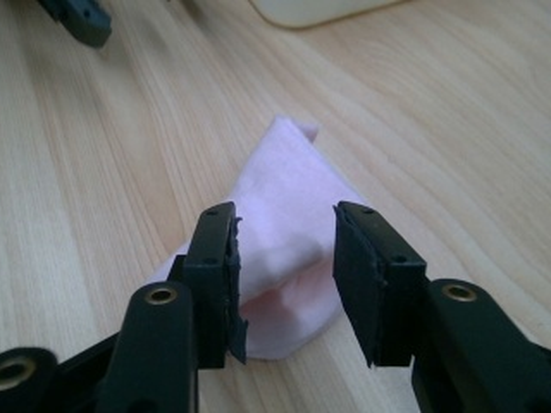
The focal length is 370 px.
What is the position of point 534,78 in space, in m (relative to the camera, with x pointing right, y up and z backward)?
(0.152, 0.076, -0.228)

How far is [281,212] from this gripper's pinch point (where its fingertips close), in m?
0.010

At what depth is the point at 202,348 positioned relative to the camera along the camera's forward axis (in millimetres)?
73

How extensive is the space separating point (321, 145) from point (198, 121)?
6.4 cm

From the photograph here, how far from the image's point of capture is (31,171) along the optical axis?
0.170m

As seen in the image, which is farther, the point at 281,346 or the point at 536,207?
the point at 536,207

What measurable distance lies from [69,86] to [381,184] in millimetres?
175

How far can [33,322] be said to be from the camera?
13.6cm

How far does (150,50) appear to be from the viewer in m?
0.219

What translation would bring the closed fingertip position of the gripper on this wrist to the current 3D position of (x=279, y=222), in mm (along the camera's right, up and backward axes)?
(-1, 3, -5)

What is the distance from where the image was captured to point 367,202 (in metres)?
0.175

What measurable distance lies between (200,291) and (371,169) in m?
0.133

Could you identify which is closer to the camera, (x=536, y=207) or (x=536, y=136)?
(x=536, y=207)

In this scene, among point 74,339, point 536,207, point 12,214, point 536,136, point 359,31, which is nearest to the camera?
point 74,339

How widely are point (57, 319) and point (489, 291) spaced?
6.79 inches

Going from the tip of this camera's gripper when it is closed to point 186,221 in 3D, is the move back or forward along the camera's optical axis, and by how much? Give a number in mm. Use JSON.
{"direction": "forward", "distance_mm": 50}

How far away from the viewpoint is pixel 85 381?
60 mm

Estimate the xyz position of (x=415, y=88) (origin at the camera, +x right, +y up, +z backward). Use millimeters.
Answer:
(79, 67, -217)

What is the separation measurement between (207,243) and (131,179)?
0.357ft

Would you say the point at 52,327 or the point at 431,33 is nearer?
the point at 52,327

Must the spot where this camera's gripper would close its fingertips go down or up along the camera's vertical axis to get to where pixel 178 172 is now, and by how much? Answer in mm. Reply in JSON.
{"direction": "up", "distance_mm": 25}

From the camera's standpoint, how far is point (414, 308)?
75 millimetres

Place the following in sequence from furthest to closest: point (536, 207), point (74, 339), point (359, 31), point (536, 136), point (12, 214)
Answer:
1. point (359, 31)
2. point (536, 136)
3. point (536, 207)
4. point (12, 214)
5. point (74, 339)

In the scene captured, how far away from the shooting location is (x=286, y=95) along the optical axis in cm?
20.7

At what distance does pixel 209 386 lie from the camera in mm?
131

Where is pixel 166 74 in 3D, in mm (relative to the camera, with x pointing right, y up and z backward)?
(-62, 75, -209)

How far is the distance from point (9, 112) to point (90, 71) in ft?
0.158
